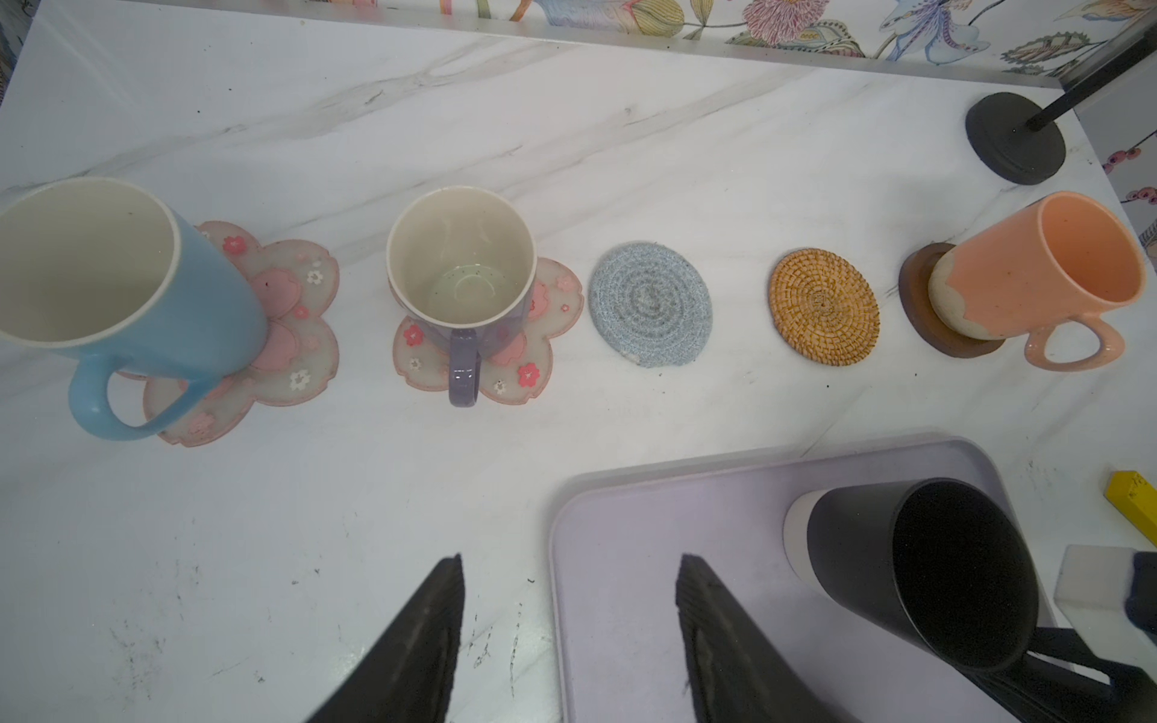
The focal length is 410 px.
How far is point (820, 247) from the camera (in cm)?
39.5
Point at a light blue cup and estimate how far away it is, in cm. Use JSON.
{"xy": [122, 292], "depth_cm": 24.0}
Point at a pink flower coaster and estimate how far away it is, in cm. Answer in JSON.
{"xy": [516, 372], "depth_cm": 31.3}
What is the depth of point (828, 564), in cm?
25.3
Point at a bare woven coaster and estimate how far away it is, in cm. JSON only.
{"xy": [825, 312], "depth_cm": 36.9}
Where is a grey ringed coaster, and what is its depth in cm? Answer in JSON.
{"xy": [648, 297], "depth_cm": 34.4}
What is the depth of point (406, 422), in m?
0.291
